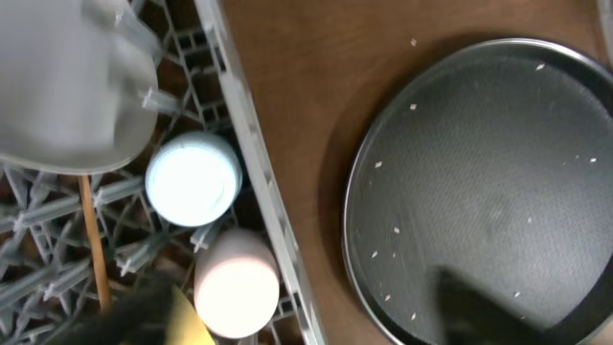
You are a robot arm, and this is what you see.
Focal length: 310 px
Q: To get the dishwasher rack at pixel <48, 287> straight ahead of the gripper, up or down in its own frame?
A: You'd move down.
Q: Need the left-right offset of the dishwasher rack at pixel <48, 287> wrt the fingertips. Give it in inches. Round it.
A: It comes to 9 in left.
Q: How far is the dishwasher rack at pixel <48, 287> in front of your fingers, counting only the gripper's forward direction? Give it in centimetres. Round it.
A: 13 cm or so.
